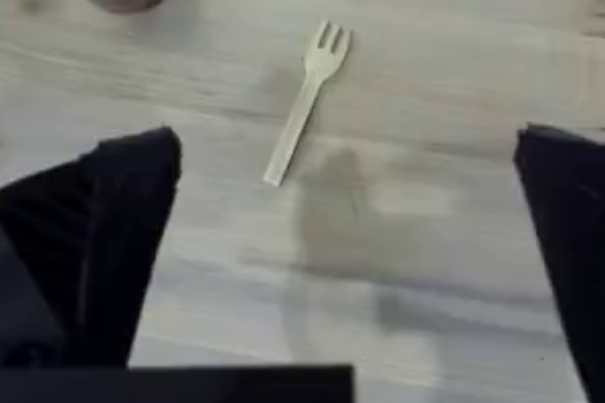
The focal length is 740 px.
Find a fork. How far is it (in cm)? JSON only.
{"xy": [330, 43], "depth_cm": 48.2}
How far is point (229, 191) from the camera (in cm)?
47.6
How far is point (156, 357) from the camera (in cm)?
46.6
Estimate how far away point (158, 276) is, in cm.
47.1
